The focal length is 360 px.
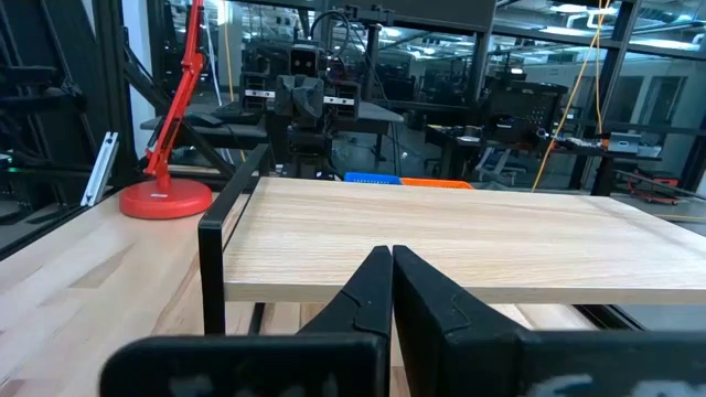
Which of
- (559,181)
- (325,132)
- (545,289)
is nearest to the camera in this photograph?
(545,289)

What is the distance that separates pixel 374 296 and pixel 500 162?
143.09 inches

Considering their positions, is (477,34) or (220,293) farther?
(477,34)

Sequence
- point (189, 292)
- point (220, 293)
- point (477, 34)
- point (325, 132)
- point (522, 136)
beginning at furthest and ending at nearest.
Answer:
1. point (477, 34)
2. point (522, 136)
3. point (325, 132)
4. point (189, 292)
5. point (220, 293)

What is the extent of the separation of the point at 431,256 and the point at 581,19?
478.3 cm

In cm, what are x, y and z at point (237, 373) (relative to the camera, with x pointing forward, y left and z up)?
(3.5, 1.2, -1.7)

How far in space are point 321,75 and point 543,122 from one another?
2.450 m

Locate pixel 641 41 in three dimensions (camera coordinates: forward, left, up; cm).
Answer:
(415.6, -327.5, 186.7)

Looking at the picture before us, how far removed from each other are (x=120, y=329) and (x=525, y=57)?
4.322 m

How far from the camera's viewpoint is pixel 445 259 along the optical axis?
0.773ft

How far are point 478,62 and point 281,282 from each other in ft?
13.054

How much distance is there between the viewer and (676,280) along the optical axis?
23.8cm

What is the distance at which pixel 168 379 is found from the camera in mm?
36

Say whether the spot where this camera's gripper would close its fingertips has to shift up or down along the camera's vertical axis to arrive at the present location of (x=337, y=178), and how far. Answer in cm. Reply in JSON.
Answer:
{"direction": "up", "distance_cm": 6.7}

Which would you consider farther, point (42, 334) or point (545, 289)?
point (42, 334)

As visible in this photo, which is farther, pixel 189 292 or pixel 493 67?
pixel 493 67

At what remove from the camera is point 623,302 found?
0.224m

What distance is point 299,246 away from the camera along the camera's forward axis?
23.2 centimetres

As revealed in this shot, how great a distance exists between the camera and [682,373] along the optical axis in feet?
0.117

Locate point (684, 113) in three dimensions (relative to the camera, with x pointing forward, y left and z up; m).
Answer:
(4.348, -3.951, 1.074)

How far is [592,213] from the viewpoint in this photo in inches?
14.51

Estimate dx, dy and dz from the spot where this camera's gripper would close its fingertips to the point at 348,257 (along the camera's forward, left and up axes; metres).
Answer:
(0.116, 0.019, -0.017)

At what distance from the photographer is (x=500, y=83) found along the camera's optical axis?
249.5cm

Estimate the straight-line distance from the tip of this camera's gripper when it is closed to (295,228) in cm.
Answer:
15.7

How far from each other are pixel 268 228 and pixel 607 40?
5.277 meters

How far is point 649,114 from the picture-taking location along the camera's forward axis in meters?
4.366

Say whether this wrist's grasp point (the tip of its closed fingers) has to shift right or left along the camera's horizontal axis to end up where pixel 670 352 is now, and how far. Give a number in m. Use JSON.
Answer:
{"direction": "right", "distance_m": 0.020}
